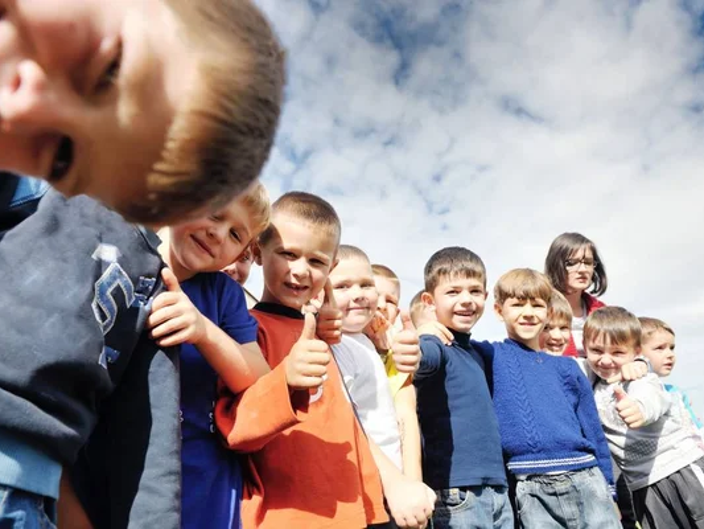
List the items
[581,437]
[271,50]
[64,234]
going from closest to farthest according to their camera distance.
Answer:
1. [271,50]
2. [64,234]
3. [581,437]

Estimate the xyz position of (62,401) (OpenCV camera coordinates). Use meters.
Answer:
(-0.49, 0.23, 0.94)

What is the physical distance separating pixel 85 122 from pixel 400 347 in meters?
1.91

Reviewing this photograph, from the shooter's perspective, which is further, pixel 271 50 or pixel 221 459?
pixel 221 459

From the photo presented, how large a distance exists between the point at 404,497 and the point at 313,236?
106 centimetres

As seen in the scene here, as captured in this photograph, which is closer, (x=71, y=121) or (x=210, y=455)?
(x=71, y=121)

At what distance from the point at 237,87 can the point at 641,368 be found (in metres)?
4.29

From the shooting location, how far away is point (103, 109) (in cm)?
56

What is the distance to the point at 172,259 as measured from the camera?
1790 mm

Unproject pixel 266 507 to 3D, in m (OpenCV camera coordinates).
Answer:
(-0.26, 0.74, 1.71)

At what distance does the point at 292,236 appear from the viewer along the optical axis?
2.32m

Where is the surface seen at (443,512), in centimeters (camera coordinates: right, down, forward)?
(44, 120, 272)

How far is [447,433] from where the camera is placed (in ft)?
9.55

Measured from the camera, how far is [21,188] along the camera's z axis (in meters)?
1.09

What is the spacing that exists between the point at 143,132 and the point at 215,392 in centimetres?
126

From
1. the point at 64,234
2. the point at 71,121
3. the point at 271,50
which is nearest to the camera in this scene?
the point at 71,121

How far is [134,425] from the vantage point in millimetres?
1169

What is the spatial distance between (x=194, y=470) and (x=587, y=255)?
3975mm

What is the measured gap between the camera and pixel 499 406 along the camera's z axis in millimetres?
3282

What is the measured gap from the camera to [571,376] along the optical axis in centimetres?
355

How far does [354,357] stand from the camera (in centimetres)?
256

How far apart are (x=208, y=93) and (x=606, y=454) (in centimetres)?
357

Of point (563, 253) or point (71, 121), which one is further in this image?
point (563, 253)
